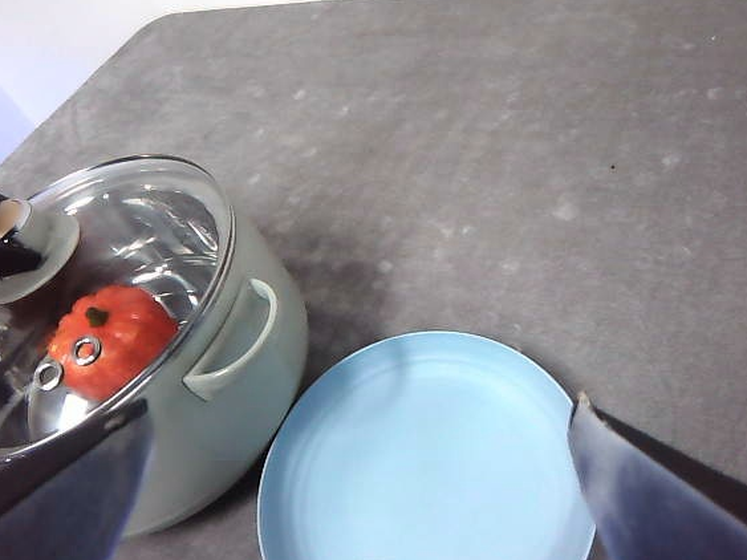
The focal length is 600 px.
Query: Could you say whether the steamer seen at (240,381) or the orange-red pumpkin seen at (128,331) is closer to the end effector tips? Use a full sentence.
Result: Looking at the steamer seen at (240,381) and the orange-red pumpkin seen at (128,331), the one closer to the robot's fingers is the steamer.
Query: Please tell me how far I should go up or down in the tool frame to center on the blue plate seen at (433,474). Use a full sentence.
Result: The gripper's vertical error to the blue plate seen at (433,474), expressed in its own frame, is 162 millimeters down.
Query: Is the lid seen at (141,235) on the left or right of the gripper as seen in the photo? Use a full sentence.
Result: To bring the tool in line with the lid seen at (141,235), nudge it left.
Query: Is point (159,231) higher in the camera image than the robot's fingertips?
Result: Yes.
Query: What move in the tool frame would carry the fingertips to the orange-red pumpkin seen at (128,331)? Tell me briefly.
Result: Go 152 millimeters left, 87 millimeters down and 239 millimeters forward.
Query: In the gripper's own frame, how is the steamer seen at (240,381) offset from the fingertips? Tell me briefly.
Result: It's 70 millimeters left, 96 millimeters down and 189 millimeters forward.
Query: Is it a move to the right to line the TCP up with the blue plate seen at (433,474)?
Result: Yes
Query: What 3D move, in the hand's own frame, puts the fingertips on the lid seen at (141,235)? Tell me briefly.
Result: You'd move 172 millimeters left, 50 millimeters down and 337 millimeters forward.
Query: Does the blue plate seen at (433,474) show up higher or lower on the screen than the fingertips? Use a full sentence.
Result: The blue plate seen at (433,474) is lower in the picture.
